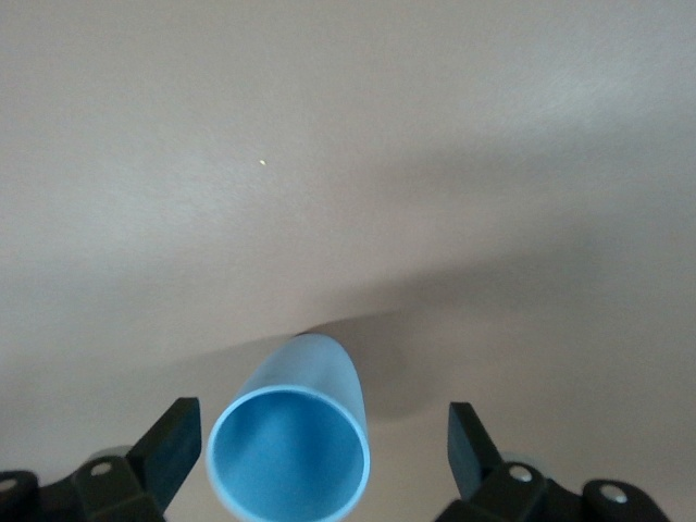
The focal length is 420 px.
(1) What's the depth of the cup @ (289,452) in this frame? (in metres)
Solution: 0.260 m
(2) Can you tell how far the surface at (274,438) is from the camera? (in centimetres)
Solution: 26.4 cm
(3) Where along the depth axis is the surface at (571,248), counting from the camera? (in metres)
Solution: 0.283 m
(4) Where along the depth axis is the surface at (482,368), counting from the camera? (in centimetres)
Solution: 30.1 cm
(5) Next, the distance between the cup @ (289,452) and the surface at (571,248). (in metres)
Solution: 0.227 m
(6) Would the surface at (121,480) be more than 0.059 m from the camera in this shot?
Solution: yes
